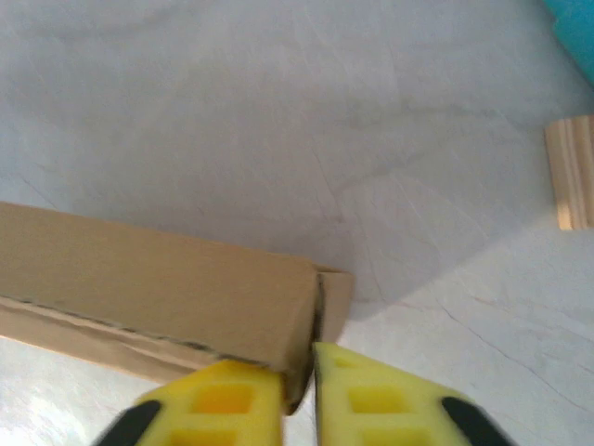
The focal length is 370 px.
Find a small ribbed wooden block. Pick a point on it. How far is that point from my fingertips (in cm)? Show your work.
Where the fingertips would meet: pixel (298, 361), depth ≈ 9.3 cm
Small ribbed wooden block: pixel (570, 137), depth ≈ 19.4 cm
Ahead = object depth - fingertip depth = 19.4 - 9.3 = 10.1 cm
Right of the fingertips ≈ 14.8 cm
Down from the fingertips ≈ -8.2 cm
Straight-line distance = √(ahead² + right² + down²) = √(10.1² + 14.8² + (-8.2)²) = 19.7 cm
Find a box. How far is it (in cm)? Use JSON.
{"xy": [151, 304], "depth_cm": 8.9}
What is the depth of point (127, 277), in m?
0.102
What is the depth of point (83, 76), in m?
0.284
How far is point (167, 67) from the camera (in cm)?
26.7
